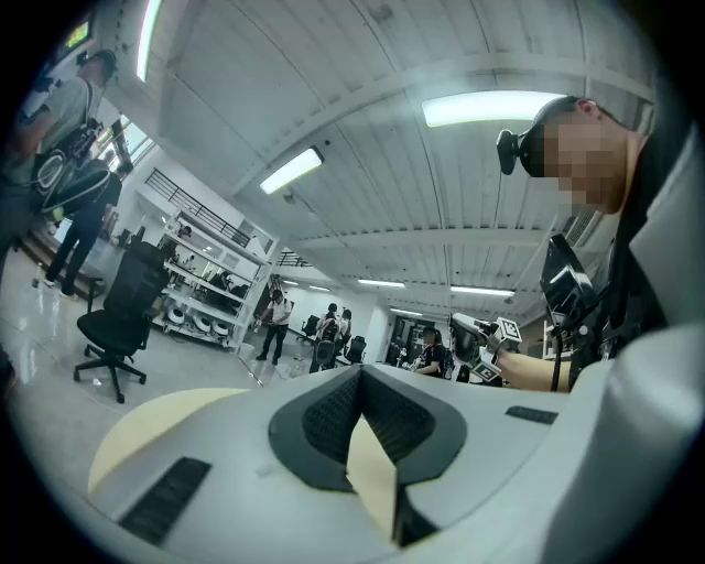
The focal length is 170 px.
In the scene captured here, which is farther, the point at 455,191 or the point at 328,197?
the point at 328,197

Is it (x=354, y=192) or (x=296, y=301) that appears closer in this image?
(x=354, y=192)

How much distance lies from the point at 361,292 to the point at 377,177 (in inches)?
146.35

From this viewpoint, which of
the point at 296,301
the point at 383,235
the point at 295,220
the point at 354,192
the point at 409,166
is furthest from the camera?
the point at 296,301

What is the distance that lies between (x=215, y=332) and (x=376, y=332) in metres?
3.944

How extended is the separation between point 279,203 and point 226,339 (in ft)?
8.824

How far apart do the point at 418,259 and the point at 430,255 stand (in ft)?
1.015

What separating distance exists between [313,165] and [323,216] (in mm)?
1417

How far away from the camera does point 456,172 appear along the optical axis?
54.80 inches

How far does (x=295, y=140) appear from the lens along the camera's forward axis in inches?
53.78

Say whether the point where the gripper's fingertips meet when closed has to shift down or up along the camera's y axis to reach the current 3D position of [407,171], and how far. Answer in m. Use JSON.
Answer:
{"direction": "up", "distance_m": 1.255}

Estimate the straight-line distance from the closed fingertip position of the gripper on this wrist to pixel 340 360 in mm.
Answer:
5398

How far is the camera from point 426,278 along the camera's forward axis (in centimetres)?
384.1

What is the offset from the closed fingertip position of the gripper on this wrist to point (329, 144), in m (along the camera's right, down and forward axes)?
(-0.286, -1.556, 1.433)

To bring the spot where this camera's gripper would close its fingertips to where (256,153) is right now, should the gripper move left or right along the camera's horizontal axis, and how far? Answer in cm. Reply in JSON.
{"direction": "left", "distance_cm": 138.4}

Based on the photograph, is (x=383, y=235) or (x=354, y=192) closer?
(x=354, y=192)

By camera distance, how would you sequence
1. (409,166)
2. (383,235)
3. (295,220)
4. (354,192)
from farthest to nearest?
(295,220), (383,235), (354,192), (409,166)

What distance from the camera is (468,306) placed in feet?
14.655

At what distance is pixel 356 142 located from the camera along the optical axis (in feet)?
4.768

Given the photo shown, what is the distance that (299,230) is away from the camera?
3.598 m

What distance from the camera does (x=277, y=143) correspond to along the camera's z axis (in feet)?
5.249

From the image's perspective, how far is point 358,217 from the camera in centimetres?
263.9

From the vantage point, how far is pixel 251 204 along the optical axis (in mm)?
3008

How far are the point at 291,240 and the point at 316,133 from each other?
9.124ft

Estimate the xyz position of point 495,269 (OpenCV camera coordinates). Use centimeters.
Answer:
(261.7, -18.8, 255.9)

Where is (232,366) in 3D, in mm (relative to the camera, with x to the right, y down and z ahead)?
(-1931, 1381, 2108)

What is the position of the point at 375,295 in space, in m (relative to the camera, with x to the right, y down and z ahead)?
(0.604, 0.490, 4.914)
